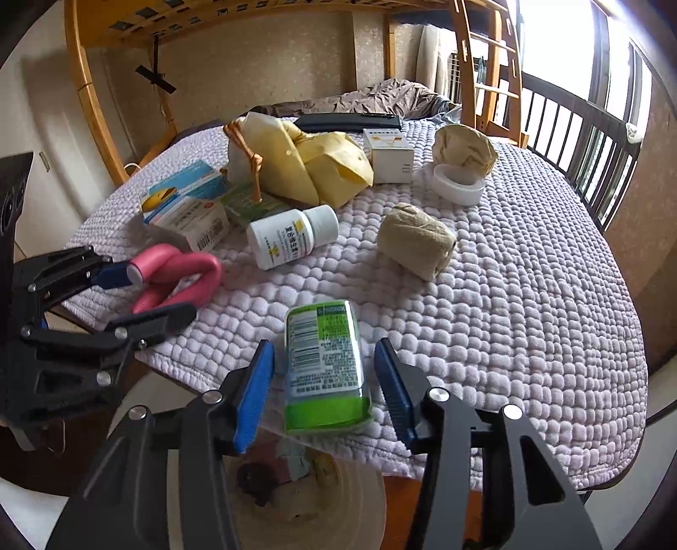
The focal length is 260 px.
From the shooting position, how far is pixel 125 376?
0.294 feet

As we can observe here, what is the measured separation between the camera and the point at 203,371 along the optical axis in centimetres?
12.5

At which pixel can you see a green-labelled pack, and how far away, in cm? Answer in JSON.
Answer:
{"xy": [323, 364], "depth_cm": 10.4}

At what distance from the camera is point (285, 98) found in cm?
193.5

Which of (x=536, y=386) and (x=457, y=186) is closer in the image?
(x=536, y=386)

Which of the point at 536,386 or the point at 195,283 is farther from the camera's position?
the point at 195,283

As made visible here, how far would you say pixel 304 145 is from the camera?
0.174 metres

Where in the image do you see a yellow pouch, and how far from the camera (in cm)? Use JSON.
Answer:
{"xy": [313, 165], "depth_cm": 16.6}

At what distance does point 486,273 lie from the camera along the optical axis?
14.8 cm

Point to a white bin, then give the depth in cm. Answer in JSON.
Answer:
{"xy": [313, 504], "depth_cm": 29.4}

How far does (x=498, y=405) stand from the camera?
97 mm

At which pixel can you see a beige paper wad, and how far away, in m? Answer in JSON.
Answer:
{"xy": [416, 239], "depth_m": 0.134}

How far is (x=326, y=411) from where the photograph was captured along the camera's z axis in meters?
0.091

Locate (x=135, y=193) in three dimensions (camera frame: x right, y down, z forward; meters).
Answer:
(-0.278, -0.133, 0.288)

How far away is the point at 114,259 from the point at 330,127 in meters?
0.317

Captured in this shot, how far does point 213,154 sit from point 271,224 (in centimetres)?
27.3

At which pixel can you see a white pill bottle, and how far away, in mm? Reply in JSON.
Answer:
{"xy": [292, 237], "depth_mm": 149}

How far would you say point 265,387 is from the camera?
3.84 inches

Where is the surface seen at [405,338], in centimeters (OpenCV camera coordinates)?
(4.1, 2.7, 12.8)

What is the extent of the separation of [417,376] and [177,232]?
167 millimetres

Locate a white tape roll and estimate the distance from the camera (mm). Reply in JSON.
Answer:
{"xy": [459, 182], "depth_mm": 195}

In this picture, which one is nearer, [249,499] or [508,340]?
[508,340]

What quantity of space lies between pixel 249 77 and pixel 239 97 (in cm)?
20.8
